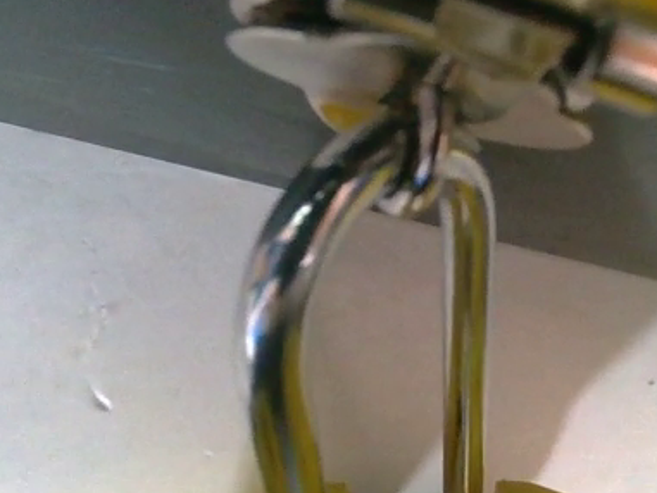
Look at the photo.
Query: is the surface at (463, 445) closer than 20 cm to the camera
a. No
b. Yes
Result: b.
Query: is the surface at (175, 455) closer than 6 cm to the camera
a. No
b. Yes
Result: a.
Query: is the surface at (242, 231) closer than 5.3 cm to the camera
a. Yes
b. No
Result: b.
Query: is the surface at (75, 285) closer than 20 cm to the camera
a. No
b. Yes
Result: b.
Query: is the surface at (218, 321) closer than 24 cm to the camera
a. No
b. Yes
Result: b.
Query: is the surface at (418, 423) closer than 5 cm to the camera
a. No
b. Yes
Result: a.
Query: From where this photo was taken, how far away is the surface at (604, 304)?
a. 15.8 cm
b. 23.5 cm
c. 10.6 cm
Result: c.
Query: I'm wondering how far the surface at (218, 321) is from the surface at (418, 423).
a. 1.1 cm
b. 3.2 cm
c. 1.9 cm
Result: b.
